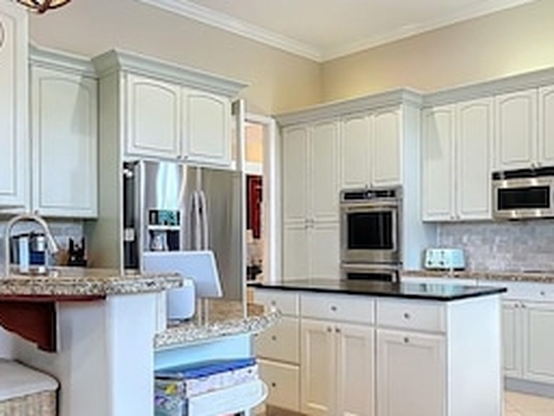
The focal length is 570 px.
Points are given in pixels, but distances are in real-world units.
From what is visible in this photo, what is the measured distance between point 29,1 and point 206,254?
5.97 ft

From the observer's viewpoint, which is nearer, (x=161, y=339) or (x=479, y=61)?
(x=161, y=339)

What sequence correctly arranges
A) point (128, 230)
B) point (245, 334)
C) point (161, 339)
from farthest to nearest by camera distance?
point (128, 230) > point (245, 334) > point (161, 339)

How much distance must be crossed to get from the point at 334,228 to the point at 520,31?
2.49 metres

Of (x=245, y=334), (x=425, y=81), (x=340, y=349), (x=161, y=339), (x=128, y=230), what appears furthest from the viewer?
(x=425, y=81)

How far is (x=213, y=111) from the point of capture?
5.03m

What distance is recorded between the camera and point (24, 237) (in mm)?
4166

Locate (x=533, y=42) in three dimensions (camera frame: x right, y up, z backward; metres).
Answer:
(2.26, 1.43, -4.76)

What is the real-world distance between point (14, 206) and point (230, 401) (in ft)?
7.66

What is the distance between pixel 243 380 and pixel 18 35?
2632 mm

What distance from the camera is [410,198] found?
510 cm

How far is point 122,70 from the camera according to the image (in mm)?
4458

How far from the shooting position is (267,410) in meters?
3.81

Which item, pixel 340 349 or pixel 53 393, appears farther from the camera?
pixel 340 349

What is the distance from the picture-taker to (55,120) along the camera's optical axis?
14.7 feet

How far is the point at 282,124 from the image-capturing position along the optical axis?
6.18 metres

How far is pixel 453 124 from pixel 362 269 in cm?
157

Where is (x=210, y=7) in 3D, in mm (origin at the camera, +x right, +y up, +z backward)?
(-535, 1822, -5555)

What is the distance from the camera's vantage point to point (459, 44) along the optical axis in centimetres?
535

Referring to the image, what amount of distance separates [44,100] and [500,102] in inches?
138

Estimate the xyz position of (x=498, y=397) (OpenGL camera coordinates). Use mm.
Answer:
(1289, -1092, -3056)

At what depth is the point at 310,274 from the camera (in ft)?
19.4

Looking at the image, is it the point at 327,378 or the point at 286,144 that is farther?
the point at 286,144
